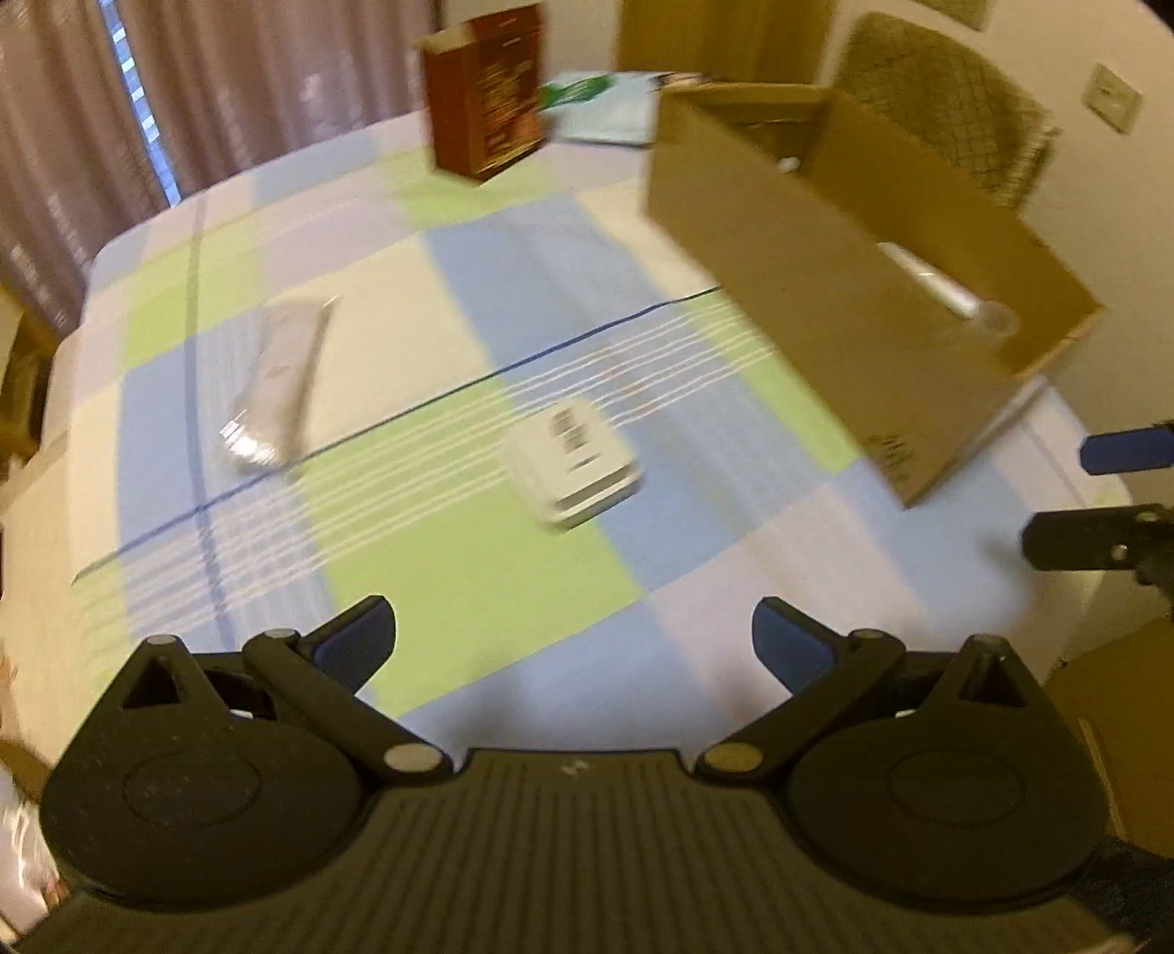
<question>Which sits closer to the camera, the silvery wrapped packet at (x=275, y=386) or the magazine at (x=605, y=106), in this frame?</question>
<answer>Should be the silvery wrapped packet.</answer>
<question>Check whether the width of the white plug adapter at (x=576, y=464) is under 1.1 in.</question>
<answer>No.</answer>
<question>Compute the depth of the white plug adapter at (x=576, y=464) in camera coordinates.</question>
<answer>The camera is 284 mm from the white plug adapter at (x=576, y=464).</answer>
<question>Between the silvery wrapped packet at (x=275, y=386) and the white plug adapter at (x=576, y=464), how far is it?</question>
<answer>~206 mm</answer>
